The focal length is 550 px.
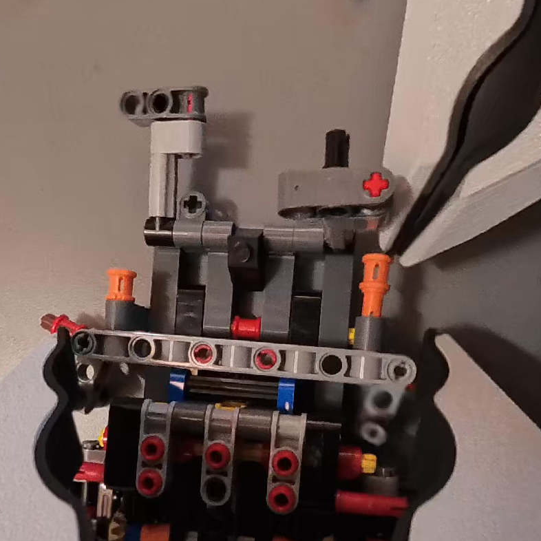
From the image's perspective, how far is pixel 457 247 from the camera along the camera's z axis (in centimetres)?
16.5

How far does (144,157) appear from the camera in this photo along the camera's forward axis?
0.176 m

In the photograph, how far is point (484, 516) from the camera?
0.075 meters

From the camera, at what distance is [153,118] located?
6.16 inches

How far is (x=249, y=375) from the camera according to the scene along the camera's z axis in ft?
0.469

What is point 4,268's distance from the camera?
0.566ft

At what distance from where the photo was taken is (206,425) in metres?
0.127

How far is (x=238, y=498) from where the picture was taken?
0.129 metres
